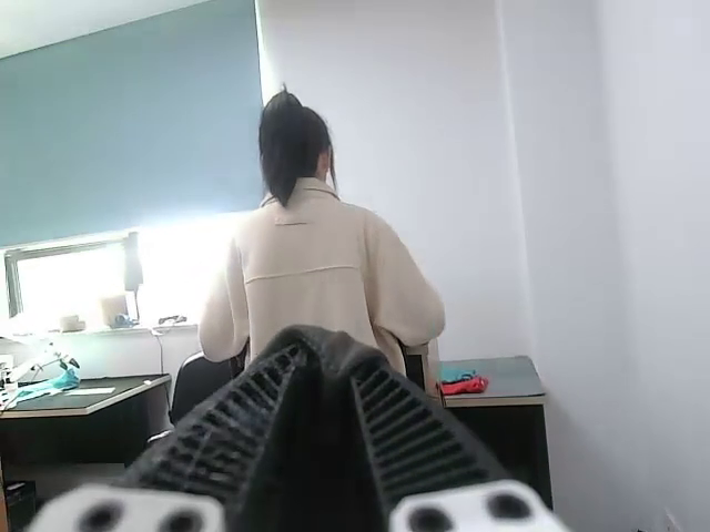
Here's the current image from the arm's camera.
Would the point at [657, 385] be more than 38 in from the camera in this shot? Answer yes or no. Yes.
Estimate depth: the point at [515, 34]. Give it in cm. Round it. Approximately 181 cm.
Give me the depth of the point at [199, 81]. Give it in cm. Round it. Approximately 242 cm.
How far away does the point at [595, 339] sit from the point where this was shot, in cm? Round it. Approximately 174 cm.
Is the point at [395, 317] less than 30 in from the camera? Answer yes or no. No.
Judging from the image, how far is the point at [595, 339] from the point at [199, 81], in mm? Approximately 2043 mm.
